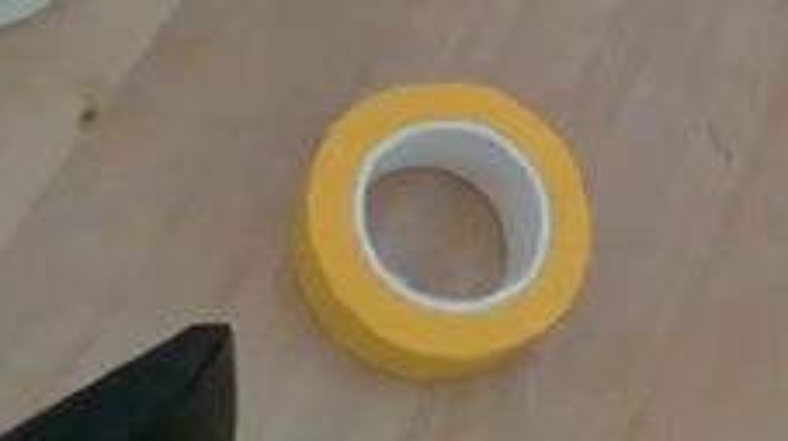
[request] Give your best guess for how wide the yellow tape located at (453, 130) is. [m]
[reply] 0.062 m
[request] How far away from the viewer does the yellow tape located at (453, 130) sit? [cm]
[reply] 24.4 cm
